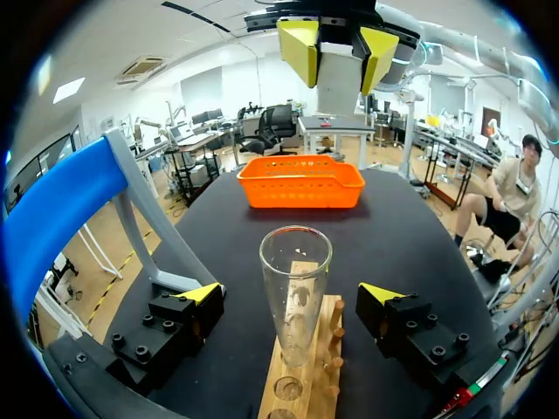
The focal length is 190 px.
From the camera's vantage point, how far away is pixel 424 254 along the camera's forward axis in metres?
0.29

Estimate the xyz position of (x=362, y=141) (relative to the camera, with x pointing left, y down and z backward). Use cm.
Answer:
(-73.3, -75.5, -161.5)

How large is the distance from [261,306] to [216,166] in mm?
2472

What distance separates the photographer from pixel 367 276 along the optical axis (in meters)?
0.27

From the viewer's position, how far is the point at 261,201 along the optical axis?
0.44 meters

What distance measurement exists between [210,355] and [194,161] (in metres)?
2.94

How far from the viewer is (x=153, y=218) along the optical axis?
0.17 metres

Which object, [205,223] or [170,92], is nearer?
[205,223]

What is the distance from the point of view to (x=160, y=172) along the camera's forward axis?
3.55 m

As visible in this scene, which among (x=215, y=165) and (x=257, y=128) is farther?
(x=257, y=128)

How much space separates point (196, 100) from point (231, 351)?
20.944 feet

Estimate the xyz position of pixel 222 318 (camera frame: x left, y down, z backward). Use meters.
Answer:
(0.096, 0.145, -0.229)

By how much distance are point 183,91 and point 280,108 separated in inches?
160.24

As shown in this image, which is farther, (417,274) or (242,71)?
(242,71)

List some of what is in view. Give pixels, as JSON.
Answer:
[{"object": "clear glass test tube", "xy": [295, 297]}]

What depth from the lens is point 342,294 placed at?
0.25 meters

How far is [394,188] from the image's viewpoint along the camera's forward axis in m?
0.50

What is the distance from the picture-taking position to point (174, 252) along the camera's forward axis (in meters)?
0.20
